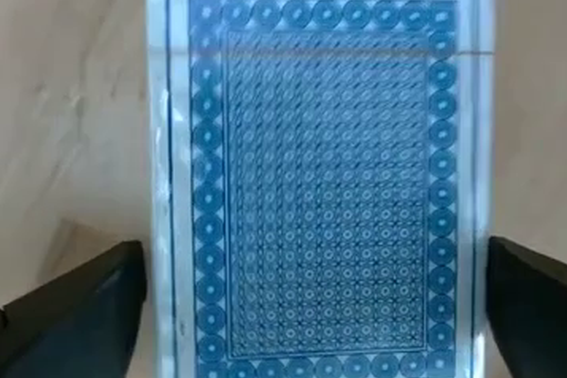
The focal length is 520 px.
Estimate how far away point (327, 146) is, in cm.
9.3
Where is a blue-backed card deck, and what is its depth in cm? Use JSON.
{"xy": [320, 48], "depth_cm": 9.2}
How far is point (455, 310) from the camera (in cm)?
9.8
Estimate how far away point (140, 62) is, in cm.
11.0
